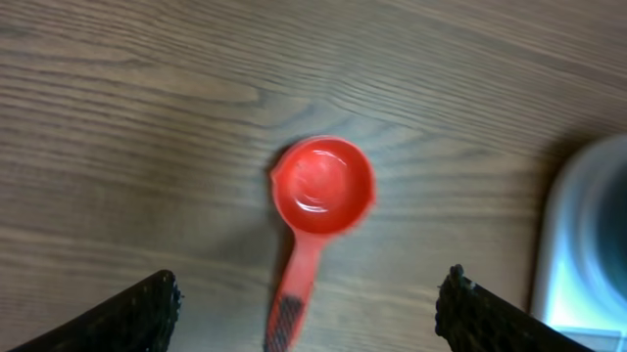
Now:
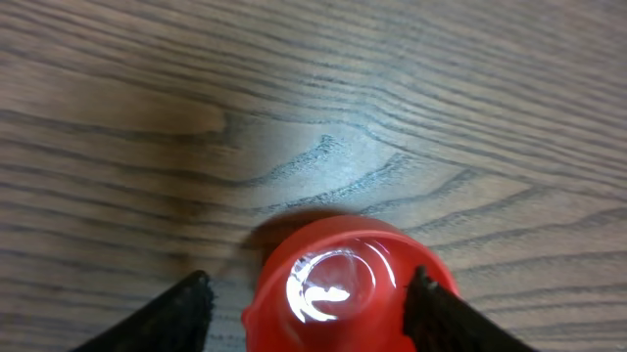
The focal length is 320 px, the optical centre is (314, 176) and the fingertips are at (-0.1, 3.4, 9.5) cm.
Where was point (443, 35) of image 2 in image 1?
[373, 53]
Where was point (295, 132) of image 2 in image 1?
[295, 102]
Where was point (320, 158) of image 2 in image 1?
[309, 116]
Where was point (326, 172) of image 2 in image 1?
[312, 123]
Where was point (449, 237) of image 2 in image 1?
[379, 160]
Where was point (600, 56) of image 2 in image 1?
[461, 63]
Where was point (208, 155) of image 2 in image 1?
[250, 113]
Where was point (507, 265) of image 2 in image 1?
[414, 178]
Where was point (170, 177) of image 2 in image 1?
[232, 123]
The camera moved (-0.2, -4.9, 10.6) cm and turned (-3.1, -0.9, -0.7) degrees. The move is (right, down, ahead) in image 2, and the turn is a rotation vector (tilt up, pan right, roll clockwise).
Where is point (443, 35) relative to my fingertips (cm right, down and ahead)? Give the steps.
In image 1: (373, 53)
Lens distortion: small
Without the rotation = (373, 53) rotated by (3.1, 0.9, 0.7) degrees = (381, 33)
Shift in x = 381 - 443 = -62 px
Pixels from centre = 381 - 314 = 67 px
Depth = (focal length · move right - pixels from centre · move ahead) / shift = (320 · (-0.2) - 67 · 10.6) / (-62) = (-64 - 710.2) / (-62) = -774.2 / (-62) = 12.5 cm
Right of the camera = (x - centre x) · depth / focal length = (443 - 314) · 12.5 / 320 = 5.0 cm
Down from the camera = (y - centre y) · depth / focal length = (35 - 176) · 12.5 / 320 = -5.5 cm
From the fingertips = (right, down, depth) - fingertips = (5.0, -5.5, 12.5) - (-0.1, 3.4, 9.5) = (5.1, -8.9, 3.0) cm
Would closing now pinch that exact spot? no
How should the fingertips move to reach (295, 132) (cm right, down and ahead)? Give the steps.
In image 1: (295, 102)
Lens distortion: small
Without the rotation = (295, 102) rotated by (3.1, 0.9, 0.7) degrees = (301, 83)
Shift in y = 83 - 132 = -49 px
Pixels from centre = 83 - 176 = -93 px
Depth = (focal length · move down - pixels from centre · move ahead) / shift = (320 · (-4.9) - (-93) · 10.6) / (-49) = (-1568 - (-985.8)) / (-49) = -582.2 / (-49) = 11.9 cm
Right of the camera = (x - centre x) · depth / focal length = (295 - 314) · 11.9 / 320 = -0.7 cm
Down from the camera = (y - centre y) · depth / focal length = (132 - 176) · 11.9 / 320 = -1.6 cm
From the fingertips = (right, down, depth) - fingertips = (-0.7, -1.6, 11.9) - (-0.1, 3.4, 9.5) = (-0.6, -5.0, 2.4) cm
Would closing now pinch that exact spot? no
